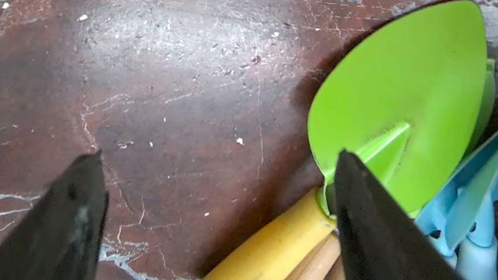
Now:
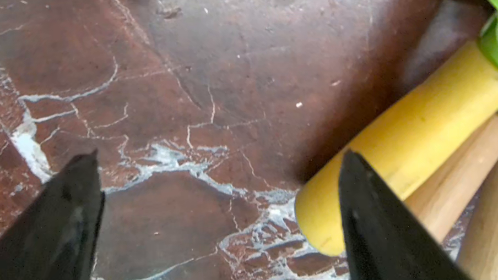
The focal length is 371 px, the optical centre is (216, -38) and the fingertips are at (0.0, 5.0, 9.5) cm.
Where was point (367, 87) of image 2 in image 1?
[255, 204]
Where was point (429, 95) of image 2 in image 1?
[284, 225]
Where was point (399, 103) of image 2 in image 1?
[273, 222]
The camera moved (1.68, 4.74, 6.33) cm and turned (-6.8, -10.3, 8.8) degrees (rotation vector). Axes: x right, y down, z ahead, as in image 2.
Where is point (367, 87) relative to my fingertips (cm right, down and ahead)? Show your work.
In image 1: (255, 204)
Lens distortion: small, but non-square pixels can throw off triangulation
Estimated depth ≈ 14.5 cm
Right of the camera ≈ 5.9 cm
Down from the camera ≈ 4.6 cm
From the fingertips = (right, down, depth) - fingertips = (5.9, 4.6, 14.5) - (0.0, 5.0, 9.5) = (5.9, -0.4, 5.0) cm
Would closing now pinch that exact spot? no
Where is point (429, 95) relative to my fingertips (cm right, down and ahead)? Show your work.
In image 1: (284, 225)
Lens distortion: small, but non-square pixels can throw off triangulation
Estimated depth ≈ 12.5 cm
Right of the camera ≈ 7.2 cm
Down from the camera ≈ 4.2 cm
From the fingertips = (right, down, depth) - fingertips = (7.2, 4.2, 12.5) - (0.0, 5.0, 9.5) = (7.2, -0.8, 3.0) cm
Would closing now pinch that exact spot? no
